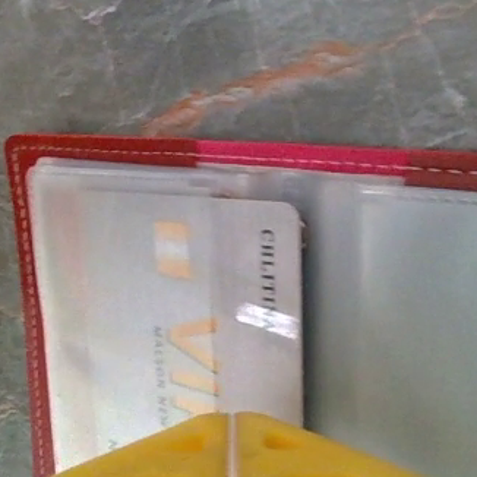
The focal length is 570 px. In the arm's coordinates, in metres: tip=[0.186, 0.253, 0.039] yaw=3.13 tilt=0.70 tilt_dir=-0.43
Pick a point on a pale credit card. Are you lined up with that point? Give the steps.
Pale credit card: pixel (182, 316)
Going straight down, the gripper lands at: (293, 395)
Offset right in the image ≈ -0.024 m
Offset up in the image ≈ 0.011 m
Image right, in the arm's axes = (cos(yaw), sin(yaw)) = (cos(3.13), sin(3.13)) = (-1.000, 0.012)
Image up, in the arm's axes = (-sin(yaw), cos(yaw)) = (-0.012, -1.000)
Move = offset right × image right + offset up × image up = -0.024 × (-1.000, 0.012) + 0.011 × (-0.012, -1.000) = (0.024, -0.011) m
Goal = tip + move = (0.186, 0.253) + (0.024, -0.011) = (0.210, 0.242) m
Distance to move = √(0.024² + (-0.011)²) = 0.026 m
Lined up (within 0.02 m)? 0.026 ≥ 0.02, so no
